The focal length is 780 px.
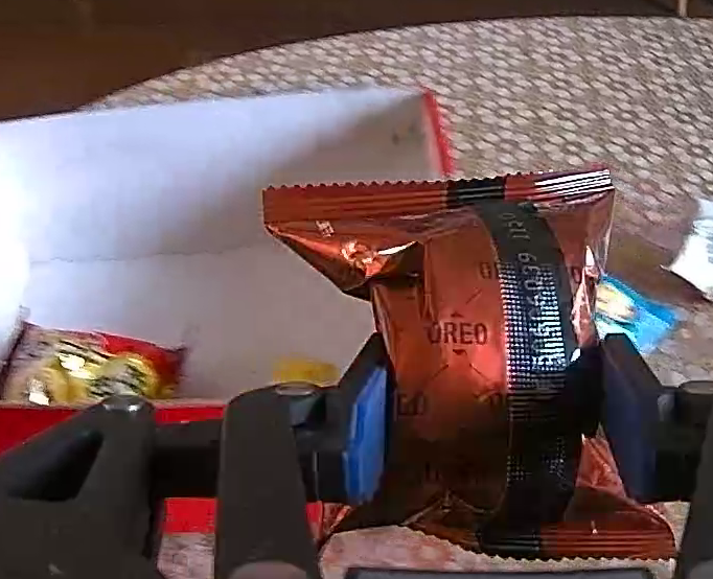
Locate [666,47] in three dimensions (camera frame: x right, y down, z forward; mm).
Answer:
(284, -221, 658)

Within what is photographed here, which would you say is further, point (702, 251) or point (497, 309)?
point (702, 251)

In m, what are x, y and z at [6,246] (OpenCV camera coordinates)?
(-0.224, -0.020, 0.465)

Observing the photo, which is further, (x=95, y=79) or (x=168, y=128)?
(x=95, y=79)

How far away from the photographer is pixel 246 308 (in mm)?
463

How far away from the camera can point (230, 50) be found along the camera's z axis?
5.554ft

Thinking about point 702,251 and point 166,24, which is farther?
point 166,24

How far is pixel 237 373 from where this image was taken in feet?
1.410

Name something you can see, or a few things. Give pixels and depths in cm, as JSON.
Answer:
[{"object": "Oreo pack", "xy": [481, 336], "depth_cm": 13.9}]

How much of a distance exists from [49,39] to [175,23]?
13.32 inches

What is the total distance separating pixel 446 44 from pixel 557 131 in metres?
0.159

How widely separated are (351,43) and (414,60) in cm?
6.7

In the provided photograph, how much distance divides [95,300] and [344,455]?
40.1 cm

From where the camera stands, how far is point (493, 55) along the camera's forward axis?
2.148ft

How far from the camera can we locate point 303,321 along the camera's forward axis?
1.489ft

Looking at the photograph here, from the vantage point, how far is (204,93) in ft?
2.100

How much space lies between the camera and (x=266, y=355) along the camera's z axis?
437mm

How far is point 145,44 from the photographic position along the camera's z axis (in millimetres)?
1734
